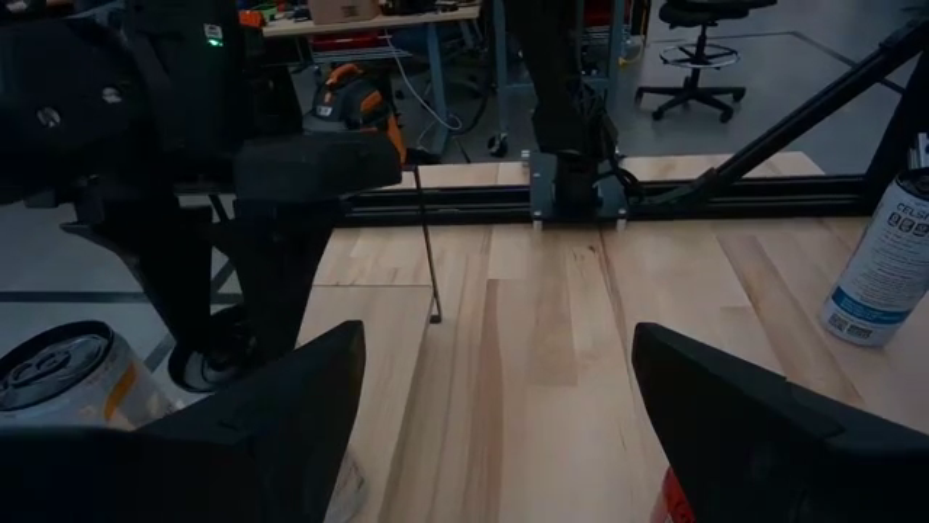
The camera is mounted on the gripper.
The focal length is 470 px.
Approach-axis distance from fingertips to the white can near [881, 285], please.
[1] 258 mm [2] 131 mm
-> 1
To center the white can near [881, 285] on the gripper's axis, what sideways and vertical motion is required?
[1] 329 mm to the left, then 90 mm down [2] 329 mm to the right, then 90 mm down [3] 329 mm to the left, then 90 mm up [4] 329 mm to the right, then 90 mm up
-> 2
